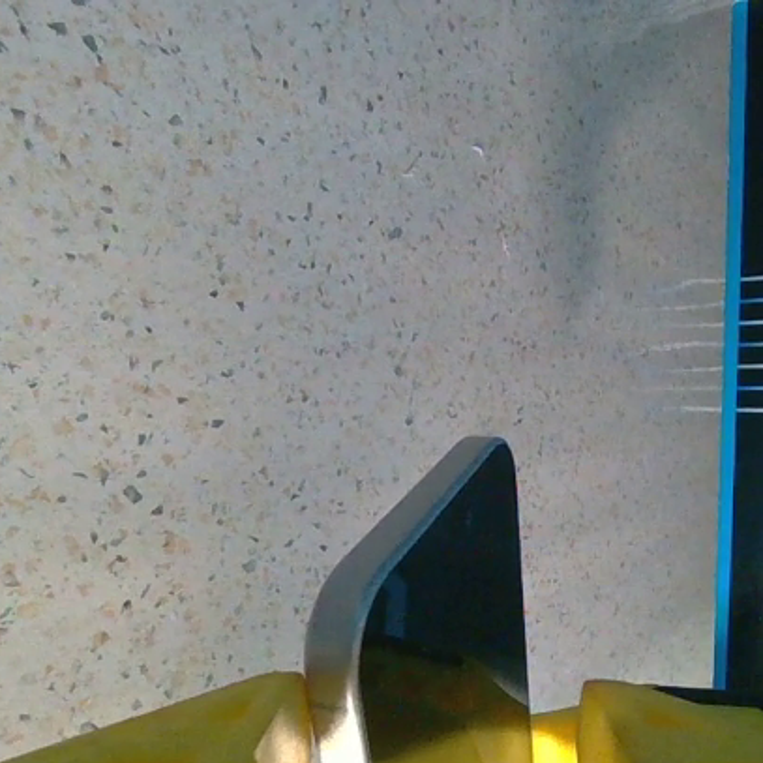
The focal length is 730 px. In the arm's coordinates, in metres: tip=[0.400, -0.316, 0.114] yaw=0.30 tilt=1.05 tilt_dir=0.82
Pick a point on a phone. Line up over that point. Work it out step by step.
Phone: pixel (415, 655)
Spot straight below the gripper: (381, 700)
Error right in the picture ≈ 0.010 m
Error up in the picture ≈ 0.003 m
Picture right, in the arm's axes = (cos(yaw), sin(yaw)) = (cos(0.30), sin(0.30)) = (0.955, 0.296)
Picture up, in the arm's axes = (-sin(yaw), cos(yaw)) = (-0.296, 0.955)
Move = error right × picture right + error up × picture up = 0.010 × (0.955, 0.296) + 0.003 × (-0.296, 0.955) = (0.009, 0.006) m
Target = tip + move = (0.400, -0.316) + (0.009, 0.006) = (0.409, -0.310) m
Distance to move = √(0.009² + 0.006²) = 0.011 m
Lined up before the move (within 0.02 m)? 0.011 < 0.02, so yes
